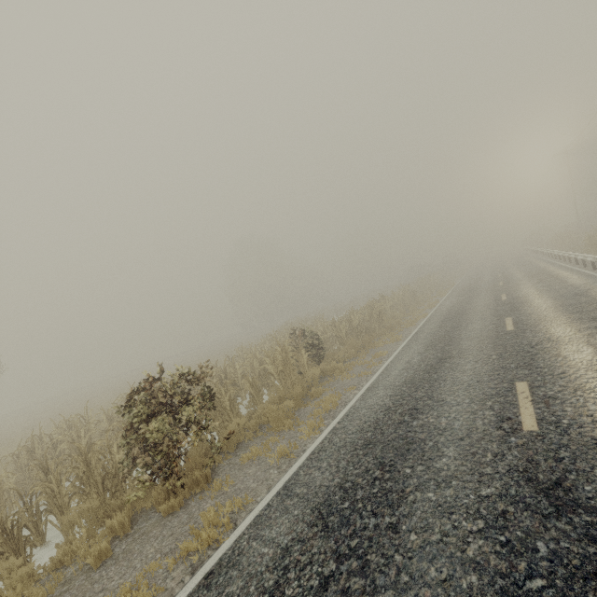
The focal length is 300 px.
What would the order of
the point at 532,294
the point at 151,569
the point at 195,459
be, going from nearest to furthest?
1. the point at 151,569
2. the point at 195,459
3. the point at 532,294

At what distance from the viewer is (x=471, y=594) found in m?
2.44

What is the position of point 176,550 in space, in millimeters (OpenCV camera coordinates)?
(-1821, 3774, 4465)

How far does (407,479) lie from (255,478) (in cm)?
307

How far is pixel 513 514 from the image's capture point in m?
3.02

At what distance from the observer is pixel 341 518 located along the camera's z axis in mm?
3750

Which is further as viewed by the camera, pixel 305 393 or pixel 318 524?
pixel 305 393

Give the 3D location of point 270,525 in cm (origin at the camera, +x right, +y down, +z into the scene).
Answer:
(-39, 312, 409)

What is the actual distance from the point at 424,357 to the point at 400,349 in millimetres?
2191

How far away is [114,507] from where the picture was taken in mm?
5988

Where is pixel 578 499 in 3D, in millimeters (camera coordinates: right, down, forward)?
(2777, 1991, 2957)

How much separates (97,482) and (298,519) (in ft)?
16.9

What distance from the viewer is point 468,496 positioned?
3.42 metres

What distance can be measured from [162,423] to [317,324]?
1497 cm

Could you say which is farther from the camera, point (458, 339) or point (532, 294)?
point (532, 294)

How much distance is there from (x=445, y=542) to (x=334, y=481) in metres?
1.87

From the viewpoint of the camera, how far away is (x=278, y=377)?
32.6ft

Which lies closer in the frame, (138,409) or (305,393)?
(138,409)

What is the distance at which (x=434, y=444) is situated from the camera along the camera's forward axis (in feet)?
15.1

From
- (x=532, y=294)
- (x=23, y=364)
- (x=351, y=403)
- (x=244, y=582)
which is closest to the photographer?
(x=244, y=582)
